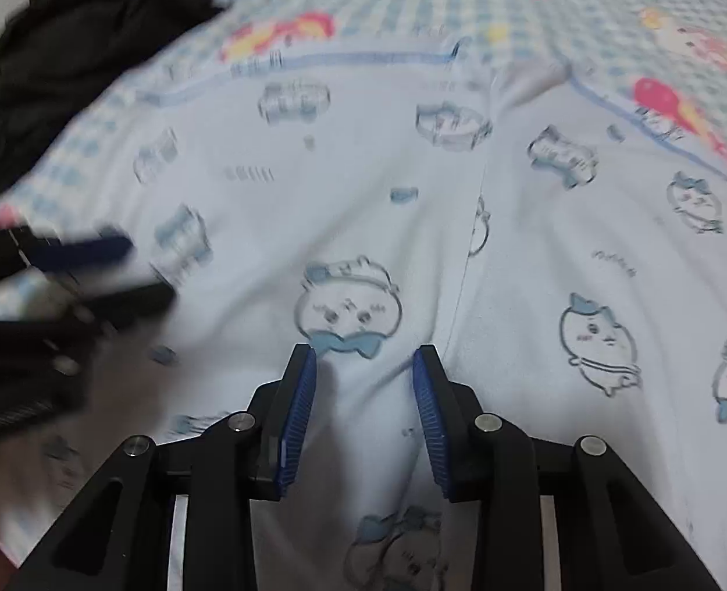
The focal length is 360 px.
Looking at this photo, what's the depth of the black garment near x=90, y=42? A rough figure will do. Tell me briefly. 22 cm or so.
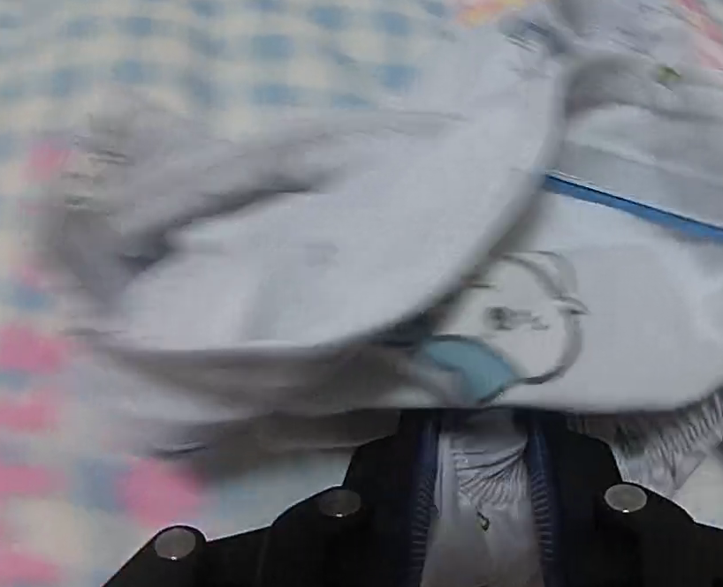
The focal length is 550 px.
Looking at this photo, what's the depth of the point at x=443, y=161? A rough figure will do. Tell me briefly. 10 cm or so.
